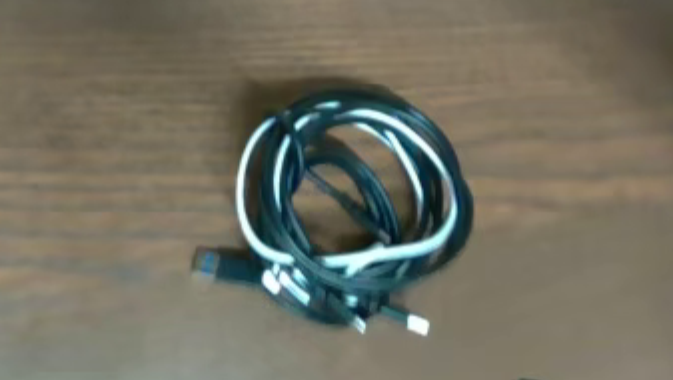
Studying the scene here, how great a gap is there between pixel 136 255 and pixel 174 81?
0.098 m

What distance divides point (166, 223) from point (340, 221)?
9.8cm

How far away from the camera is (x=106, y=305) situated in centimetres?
31.7

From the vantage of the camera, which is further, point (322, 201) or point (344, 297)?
point (322, 201)

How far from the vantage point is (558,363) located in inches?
16.12

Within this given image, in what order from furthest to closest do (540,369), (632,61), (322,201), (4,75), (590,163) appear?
(632,61)
(590,163)
(540,369)
(322,201)
(4,75)

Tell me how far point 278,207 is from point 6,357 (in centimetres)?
15.1

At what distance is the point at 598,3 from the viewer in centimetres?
47.2

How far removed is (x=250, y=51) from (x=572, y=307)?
9.76 inches

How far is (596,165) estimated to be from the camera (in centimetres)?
44.6

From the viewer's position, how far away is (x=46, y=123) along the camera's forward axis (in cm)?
32.1

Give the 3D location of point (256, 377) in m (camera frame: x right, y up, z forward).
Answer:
(-0.043, -0.098, 0.340)

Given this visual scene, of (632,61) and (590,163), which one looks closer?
(590,163)

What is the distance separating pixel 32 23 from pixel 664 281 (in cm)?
41.4

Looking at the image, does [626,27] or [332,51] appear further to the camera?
[626,27]

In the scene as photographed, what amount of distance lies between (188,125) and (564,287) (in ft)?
0.812

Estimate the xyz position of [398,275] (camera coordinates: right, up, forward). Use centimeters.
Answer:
(2.8, -4.1, 32.4)

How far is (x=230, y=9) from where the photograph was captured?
14.59 inches

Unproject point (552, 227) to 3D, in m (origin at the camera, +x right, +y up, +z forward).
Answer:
(0.130, -0.023, 0.425)

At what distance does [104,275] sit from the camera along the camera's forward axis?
0.319 meters

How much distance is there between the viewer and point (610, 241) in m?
0.439

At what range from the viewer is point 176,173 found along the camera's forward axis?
0.342 metres

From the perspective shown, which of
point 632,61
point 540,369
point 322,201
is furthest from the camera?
point 632,61
